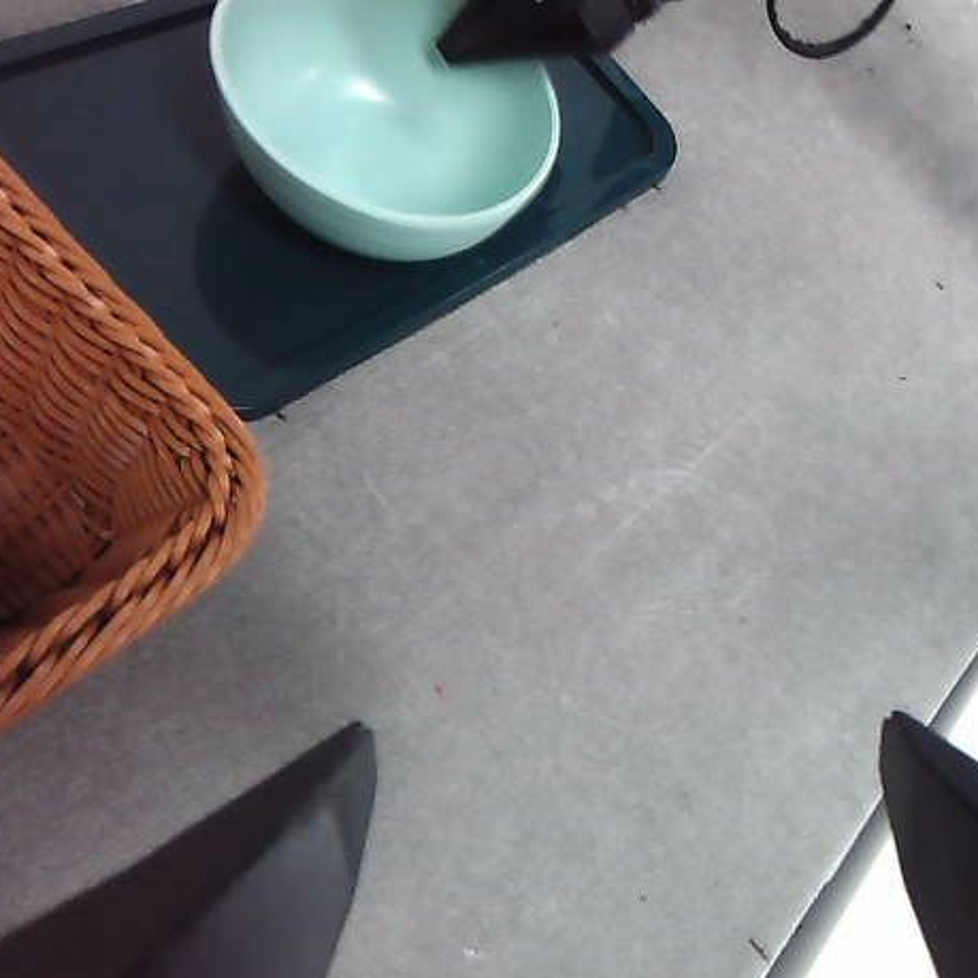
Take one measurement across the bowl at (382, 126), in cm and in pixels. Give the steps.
Physical size ≈ 11.7 cm
Edge pixels: (229, 131), (559, 131)
Size in pixels = 559 - 229 = 330 px
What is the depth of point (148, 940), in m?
0.076
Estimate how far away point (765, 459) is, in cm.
41.9
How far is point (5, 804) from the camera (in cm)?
26.2
